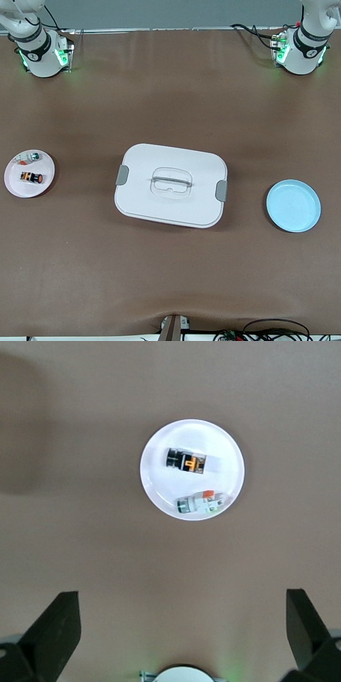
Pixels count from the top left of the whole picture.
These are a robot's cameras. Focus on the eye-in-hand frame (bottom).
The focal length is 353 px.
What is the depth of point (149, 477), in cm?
64.0
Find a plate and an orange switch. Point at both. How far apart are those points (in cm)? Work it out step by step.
Plate: pixel (154, 481), depth ≈ 64.5 cm
Orange switch: pixel (186, 463), depth ≈ 63.0 cm
Difference in the image plane ≈ 6.9 cm
Depth difference = 64.5 - 63.0 = 1.5 cm
Straight-line distance = √(difference in the image plane² + depth difference²) = √(6.9² + 1.5²) = 7.1 cm
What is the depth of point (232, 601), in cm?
70.0
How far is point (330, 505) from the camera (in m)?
0.646
